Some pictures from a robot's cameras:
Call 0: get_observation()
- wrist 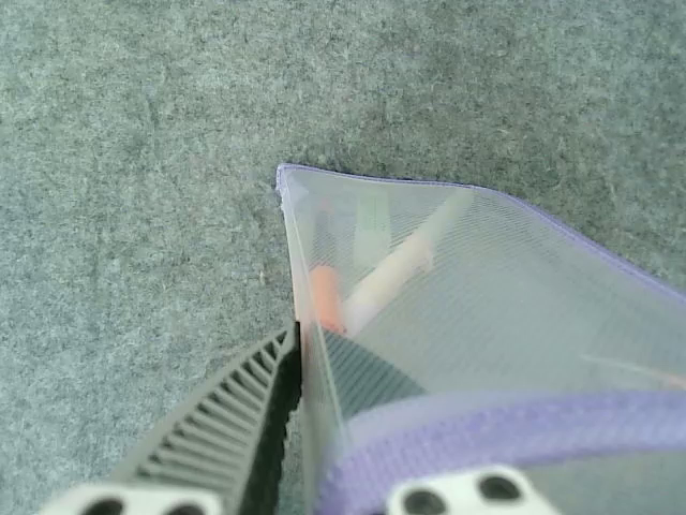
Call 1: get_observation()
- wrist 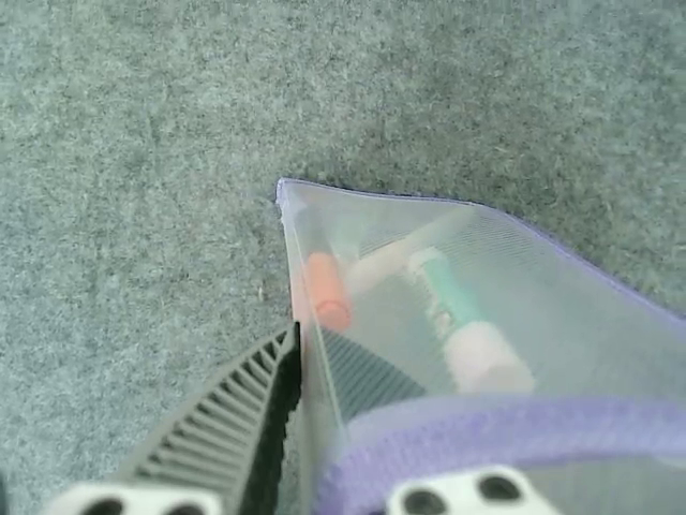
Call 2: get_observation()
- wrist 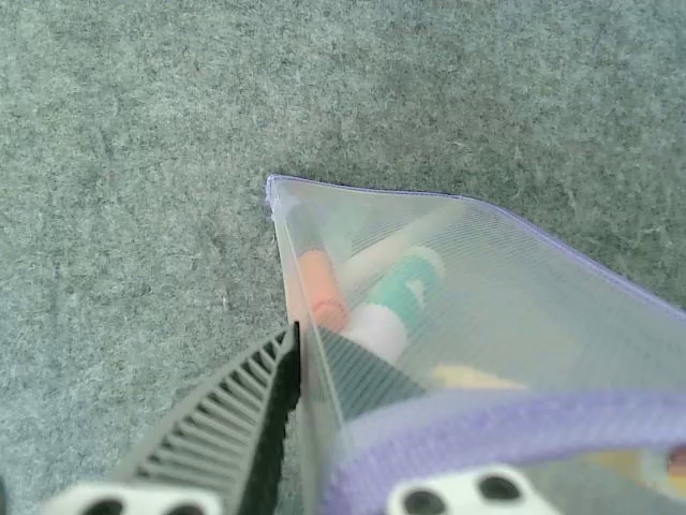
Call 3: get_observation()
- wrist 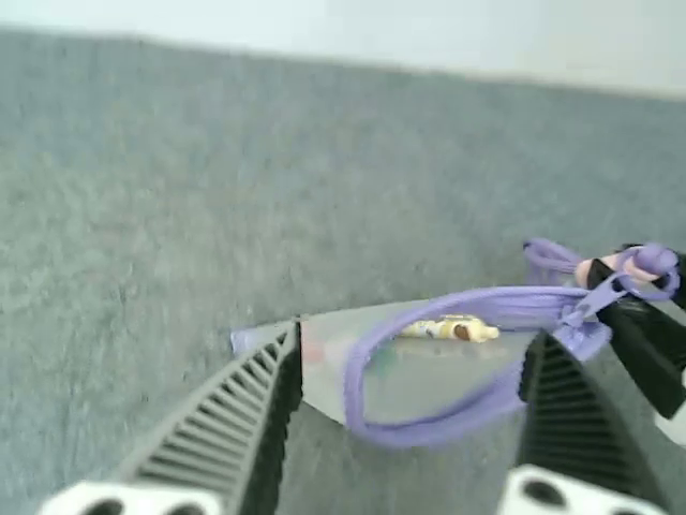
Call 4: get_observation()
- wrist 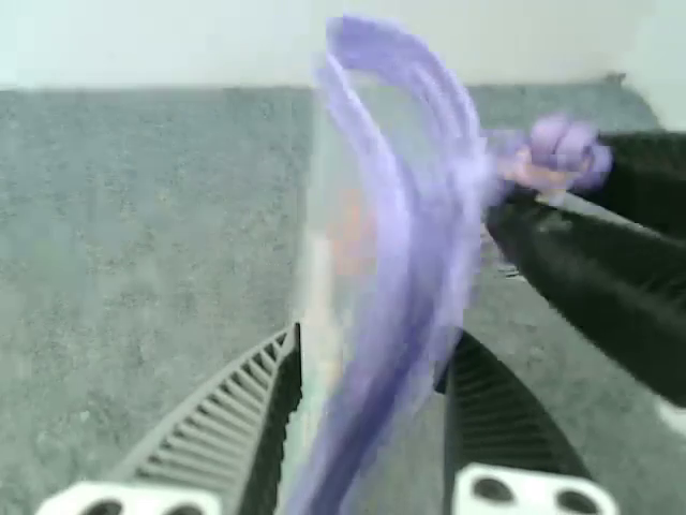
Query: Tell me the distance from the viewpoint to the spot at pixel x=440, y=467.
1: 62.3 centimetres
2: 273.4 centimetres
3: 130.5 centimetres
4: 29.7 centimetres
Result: 4
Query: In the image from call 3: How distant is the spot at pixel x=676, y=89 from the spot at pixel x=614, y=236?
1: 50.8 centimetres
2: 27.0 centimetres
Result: 2
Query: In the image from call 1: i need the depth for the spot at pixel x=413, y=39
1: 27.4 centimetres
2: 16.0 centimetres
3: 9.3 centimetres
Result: 1
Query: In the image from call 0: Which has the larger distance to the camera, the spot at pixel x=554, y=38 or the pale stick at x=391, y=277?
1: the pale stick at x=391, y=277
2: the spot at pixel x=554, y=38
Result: 2
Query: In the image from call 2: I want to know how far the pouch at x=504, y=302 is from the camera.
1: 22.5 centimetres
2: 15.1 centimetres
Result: 1
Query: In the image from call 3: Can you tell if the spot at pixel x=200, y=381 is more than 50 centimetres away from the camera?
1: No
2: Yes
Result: 1
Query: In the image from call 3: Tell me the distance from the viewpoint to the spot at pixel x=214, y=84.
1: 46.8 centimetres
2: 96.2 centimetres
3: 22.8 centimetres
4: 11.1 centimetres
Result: 1
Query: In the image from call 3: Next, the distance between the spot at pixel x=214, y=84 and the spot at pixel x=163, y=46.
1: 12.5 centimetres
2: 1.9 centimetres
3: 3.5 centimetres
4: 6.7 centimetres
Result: 4
